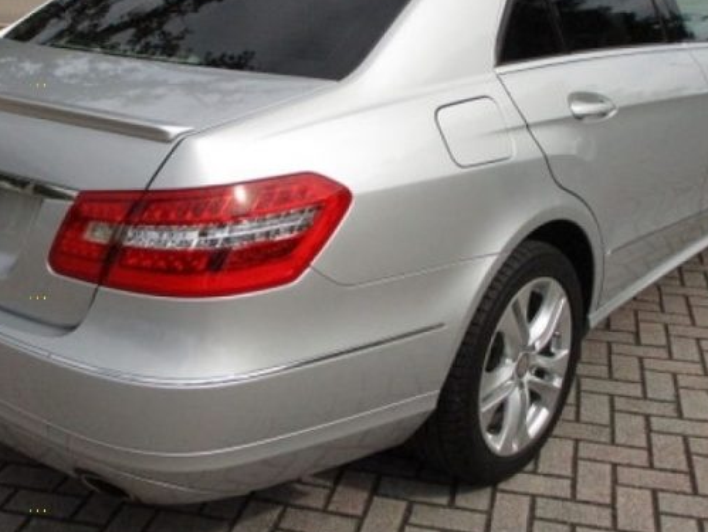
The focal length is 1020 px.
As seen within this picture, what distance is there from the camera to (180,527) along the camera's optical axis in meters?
2.82

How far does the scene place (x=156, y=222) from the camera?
2.12 metres

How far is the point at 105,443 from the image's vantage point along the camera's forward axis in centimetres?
221

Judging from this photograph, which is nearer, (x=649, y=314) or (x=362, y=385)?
(x=362, y=385)

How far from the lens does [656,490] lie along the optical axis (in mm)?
3006

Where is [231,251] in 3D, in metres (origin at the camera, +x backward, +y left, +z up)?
(-2.13, 0.26, 0.03)

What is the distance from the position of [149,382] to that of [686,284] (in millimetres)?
3169

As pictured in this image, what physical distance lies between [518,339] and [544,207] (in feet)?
1.26

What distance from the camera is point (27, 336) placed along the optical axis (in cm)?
228

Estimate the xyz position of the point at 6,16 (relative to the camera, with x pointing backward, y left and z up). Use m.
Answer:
(-16.11, 5.61, 4.03)

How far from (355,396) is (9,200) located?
0.93m

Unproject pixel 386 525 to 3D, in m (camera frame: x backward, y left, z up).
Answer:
(-2.83, -0.09, -0.71)

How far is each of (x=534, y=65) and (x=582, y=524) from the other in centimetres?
128

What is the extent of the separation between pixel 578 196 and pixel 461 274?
624 mm

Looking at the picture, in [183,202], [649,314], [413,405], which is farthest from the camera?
[649,314]

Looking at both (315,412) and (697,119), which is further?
(697,119)

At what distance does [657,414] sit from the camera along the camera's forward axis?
3446mm

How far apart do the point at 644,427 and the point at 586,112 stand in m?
1.06

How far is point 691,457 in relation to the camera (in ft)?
10.4

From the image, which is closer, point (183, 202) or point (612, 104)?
point (183, 202)

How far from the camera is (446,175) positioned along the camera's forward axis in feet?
8.11

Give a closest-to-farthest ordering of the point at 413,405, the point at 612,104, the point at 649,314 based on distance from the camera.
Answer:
the point at 413,405 < the point at 612,104 < the point at 649,314

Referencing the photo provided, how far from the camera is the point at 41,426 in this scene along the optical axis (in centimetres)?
230
